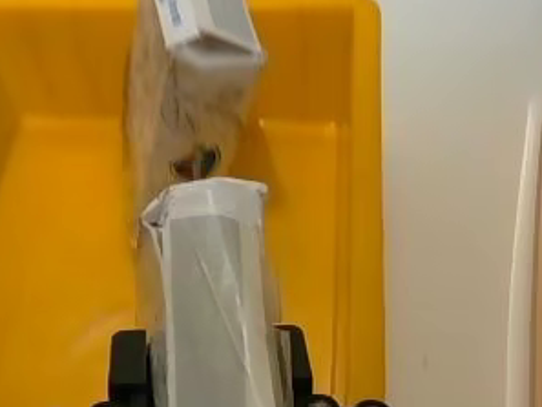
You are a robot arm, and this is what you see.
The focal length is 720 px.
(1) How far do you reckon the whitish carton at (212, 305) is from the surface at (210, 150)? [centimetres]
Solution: 11.4 centimetres.
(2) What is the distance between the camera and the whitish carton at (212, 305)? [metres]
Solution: 0.156 metres.
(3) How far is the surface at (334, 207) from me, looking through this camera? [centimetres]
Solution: 32.0 centimetres.
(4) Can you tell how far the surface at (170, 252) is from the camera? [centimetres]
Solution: 16.2 centimetres.
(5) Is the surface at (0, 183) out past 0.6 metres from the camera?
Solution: No.
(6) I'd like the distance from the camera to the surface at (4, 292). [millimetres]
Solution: 292 millimetres.
